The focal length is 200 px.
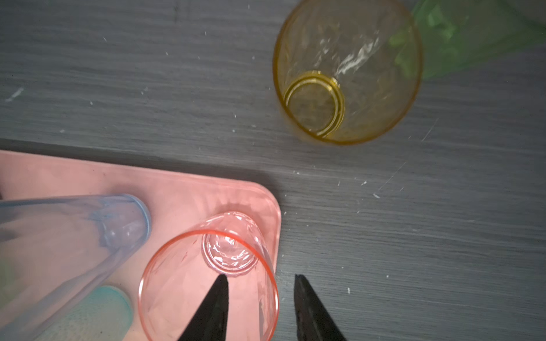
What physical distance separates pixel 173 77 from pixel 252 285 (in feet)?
0.720

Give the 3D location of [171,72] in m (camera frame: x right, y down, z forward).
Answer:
(-0.105, -0.094, 0.196)

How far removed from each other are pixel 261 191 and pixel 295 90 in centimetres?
10.2

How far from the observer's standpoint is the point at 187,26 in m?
0.195

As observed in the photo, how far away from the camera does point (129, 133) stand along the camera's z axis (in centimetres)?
19.7

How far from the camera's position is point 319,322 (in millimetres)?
63

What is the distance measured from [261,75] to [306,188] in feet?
0.388

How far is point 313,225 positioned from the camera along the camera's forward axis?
205 millimetres

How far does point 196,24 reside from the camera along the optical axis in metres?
0.195

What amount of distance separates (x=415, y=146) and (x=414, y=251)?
10.1 cm

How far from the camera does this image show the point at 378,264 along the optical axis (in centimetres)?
20.8

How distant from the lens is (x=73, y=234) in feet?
0.385

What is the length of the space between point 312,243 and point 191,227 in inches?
5.02

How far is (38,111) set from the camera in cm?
19.3

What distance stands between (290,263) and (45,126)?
11.53 inches

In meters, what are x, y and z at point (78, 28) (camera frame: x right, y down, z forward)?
(-0.200, -0.137, 0.192)

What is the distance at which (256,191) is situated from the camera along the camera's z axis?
0.200 meters

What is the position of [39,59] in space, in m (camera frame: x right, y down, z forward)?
(-0.244, -0.109, 0.191)
